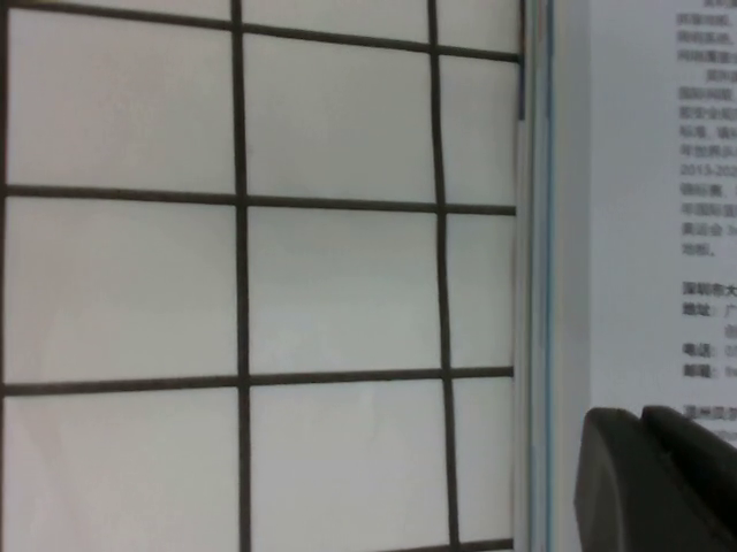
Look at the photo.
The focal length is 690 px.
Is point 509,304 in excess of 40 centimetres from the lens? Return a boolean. false
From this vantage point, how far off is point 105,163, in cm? around 19 centimetres
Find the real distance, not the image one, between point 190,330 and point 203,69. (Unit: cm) around 7 centimetres
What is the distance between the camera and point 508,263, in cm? around 22 centimetres
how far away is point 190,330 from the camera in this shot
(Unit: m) around 0.19 metres
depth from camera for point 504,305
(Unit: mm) around 216 millimetres
